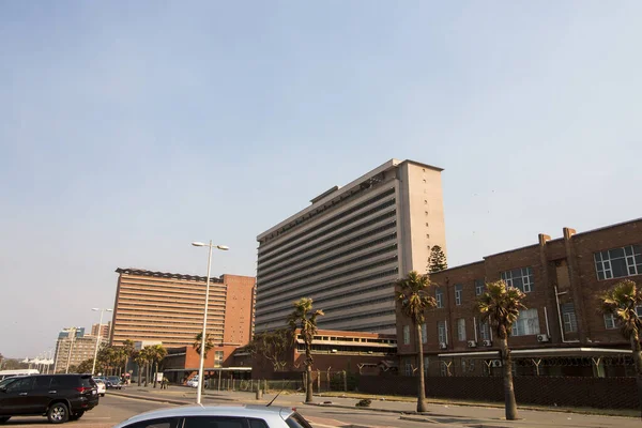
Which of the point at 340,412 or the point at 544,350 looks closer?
the point at 340,412

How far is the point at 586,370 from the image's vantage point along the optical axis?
1713 inches

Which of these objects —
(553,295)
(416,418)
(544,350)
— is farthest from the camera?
(553,295)

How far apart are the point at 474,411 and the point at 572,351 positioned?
36.9ft

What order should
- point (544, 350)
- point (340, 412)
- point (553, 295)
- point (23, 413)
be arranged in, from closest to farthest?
point (23, 413) → point (340, 412) → point (544, 350) → point (553, 295)

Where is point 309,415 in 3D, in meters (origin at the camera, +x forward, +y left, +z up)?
(28.44, 0.68, -12.22)

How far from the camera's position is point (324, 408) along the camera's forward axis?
3903 cm

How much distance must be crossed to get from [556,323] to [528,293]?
14.2 ft

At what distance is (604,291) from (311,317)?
29.7 metres

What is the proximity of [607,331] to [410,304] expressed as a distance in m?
20.2

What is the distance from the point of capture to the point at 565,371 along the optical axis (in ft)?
148

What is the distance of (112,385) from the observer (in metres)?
69.6

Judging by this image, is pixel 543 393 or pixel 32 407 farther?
pixel 543 393

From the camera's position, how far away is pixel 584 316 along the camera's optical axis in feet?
148

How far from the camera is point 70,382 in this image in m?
21.9

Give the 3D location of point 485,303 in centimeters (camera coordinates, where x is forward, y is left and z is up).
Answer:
(3183, -1113, -606)

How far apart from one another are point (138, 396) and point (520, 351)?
36.8 metres

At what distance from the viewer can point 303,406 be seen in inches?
1597

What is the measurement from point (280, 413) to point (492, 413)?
30.5m

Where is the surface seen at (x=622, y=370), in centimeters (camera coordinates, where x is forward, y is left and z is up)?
(4069, -2610, -1358)

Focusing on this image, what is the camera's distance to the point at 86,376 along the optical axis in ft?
75.8

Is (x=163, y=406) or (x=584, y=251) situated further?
(x=584, y=251)

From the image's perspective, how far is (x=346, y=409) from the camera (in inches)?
1474
